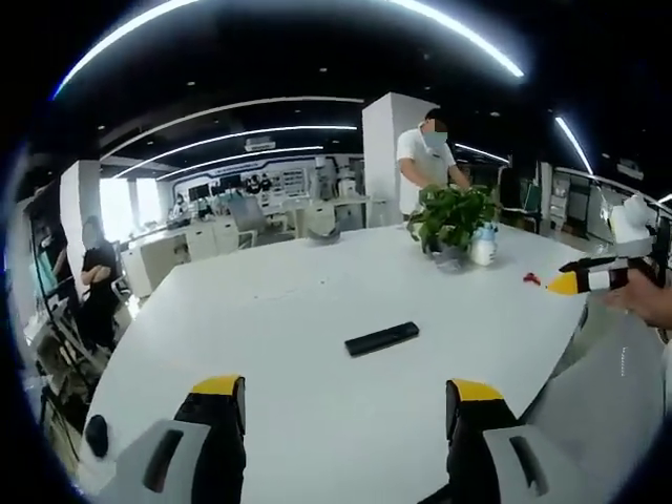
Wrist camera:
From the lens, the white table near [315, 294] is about 0.61 m away.
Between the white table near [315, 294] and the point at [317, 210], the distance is 2.41 m.
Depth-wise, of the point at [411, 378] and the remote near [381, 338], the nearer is the point at [411, 378].
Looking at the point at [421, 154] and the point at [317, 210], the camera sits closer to the point at [421, 154].
